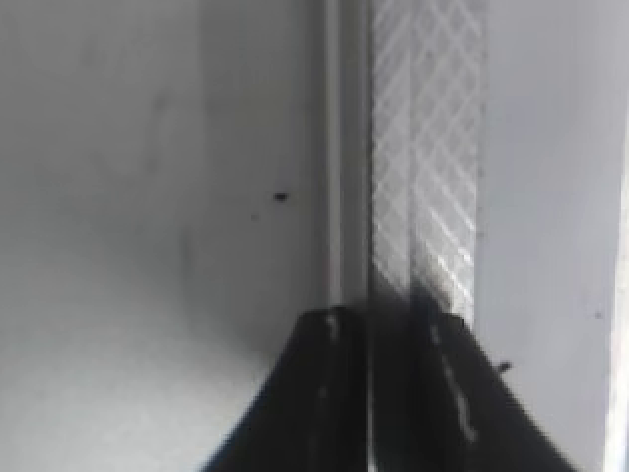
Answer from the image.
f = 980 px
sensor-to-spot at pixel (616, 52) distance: 12.1 centimetres
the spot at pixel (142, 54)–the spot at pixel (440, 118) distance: 3.4 centimetres
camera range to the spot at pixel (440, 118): 10.9 centimetres
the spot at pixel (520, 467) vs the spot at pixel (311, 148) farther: the spot at pixel (311, 148)
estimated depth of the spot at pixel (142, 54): 10.5 centimetres
